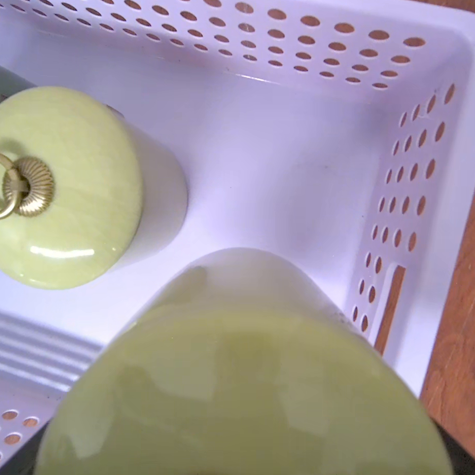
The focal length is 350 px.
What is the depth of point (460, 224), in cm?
13.0
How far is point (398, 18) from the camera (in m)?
0.132
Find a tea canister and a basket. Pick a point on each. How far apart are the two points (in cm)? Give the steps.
Tea canister: at (76, 191), depth ≈ 13.7 cm
Basket: at (316, 97), depth ≈ 20.9 cm
Difference across the image ≈ 12.6 cm
Depth difference = 20.9 − 13.7 = 7.2 cm
Distance = √(difference across the image² + depth difference²) = √(12.6² + 7.2²) = 14.5 cm
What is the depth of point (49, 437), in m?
0.064
